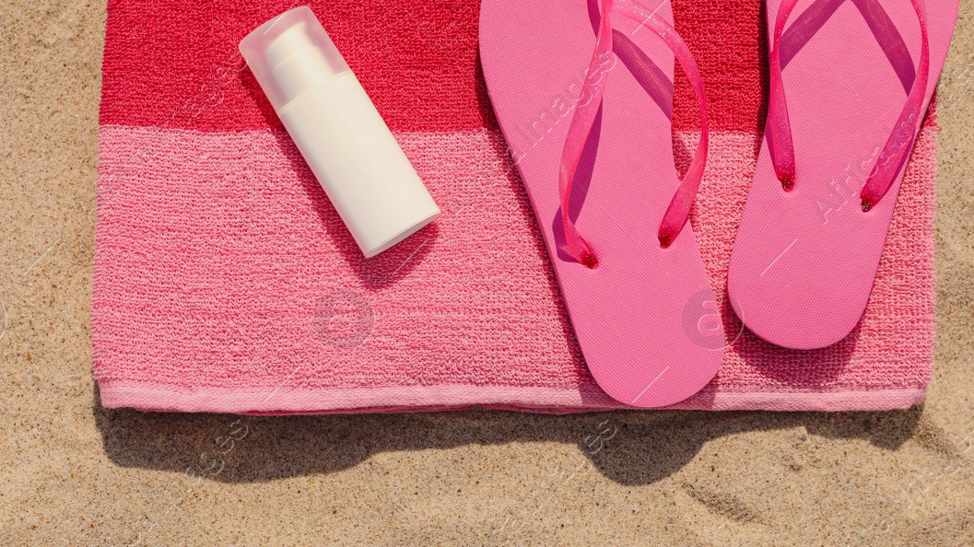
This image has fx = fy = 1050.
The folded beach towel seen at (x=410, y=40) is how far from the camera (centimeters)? approximately 53.5 centimeters
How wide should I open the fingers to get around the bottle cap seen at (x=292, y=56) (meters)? approximately 0.040 meters
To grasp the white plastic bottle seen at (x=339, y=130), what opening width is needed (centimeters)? approximately 4.1 centimeters
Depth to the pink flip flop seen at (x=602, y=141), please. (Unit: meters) approximately 0.530 meters
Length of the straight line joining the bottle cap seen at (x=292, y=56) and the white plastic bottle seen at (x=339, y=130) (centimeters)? approximately 4.2 centimeters
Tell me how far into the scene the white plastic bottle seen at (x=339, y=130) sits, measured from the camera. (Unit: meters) approximately 0.505 meters
